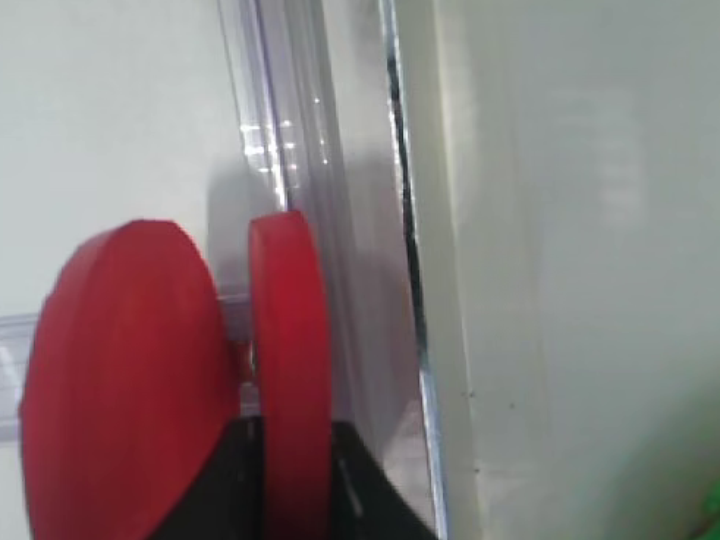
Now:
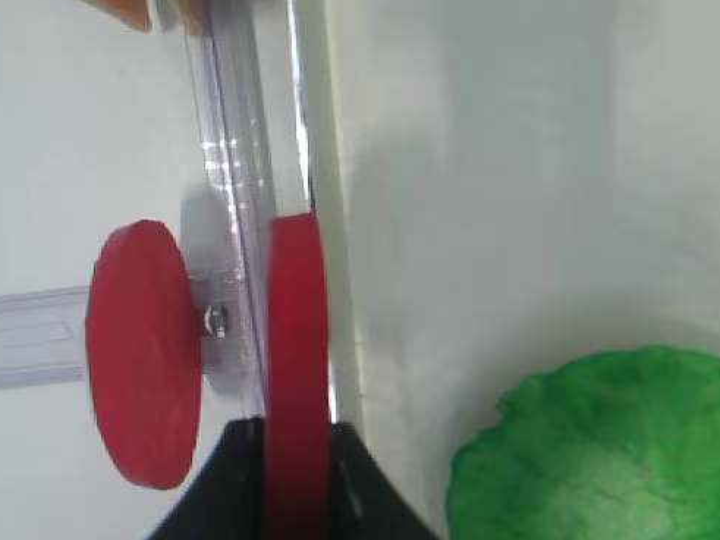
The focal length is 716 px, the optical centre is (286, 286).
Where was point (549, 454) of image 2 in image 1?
out of view
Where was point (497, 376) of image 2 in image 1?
[692, 449]
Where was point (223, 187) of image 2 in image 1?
[270, 164]
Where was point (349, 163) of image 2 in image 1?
[464, 123]
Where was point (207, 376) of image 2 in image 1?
hidden
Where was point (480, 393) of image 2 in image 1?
[663, 474]
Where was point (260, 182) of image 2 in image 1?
[325, 156]
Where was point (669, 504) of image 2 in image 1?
out of view
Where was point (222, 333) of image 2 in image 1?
hidden
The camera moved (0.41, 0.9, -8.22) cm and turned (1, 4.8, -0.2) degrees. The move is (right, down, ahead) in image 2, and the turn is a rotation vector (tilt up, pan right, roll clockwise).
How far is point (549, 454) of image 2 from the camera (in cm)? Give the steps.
Match in image 1: out of view, so can't triangulate
Depth by eye ≈ 24.1 cm
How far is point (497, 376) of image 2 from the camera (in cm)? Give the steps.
Match in image 1: (692, 449)
Lens distortion: small
With the camera's turn undone = (692, 449) rotated by (-1, -4.8, 0.2) degrees = (617, 456)
Parallax in x = 617 - 497 = 120 px
Pixels from centre = 617 - 286 = 331 px
Depth = (focal length × move right - pixels from centre × move ahead) / parallax = (716 × 0.41 - 331 × (-8.22)) / 120 = (293.56 - (-2720.82)) / 120 = 3014.38 / 120 = 25.1 cm
